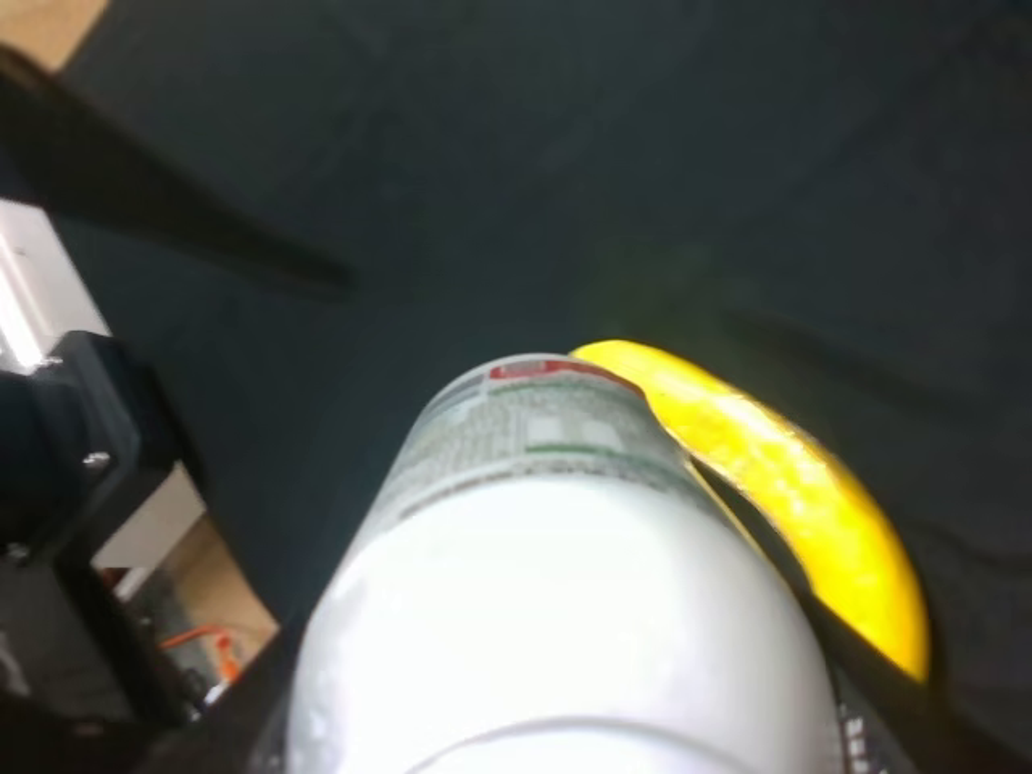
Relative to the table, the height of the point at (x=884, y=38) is 0.00m.
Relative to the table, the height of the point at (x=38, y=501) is 0.06m.
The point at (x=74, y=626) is 0.03m above the table.
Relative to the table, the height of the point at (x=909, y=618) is 0.02m.
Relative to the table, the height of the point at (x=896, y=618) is 0.02m.
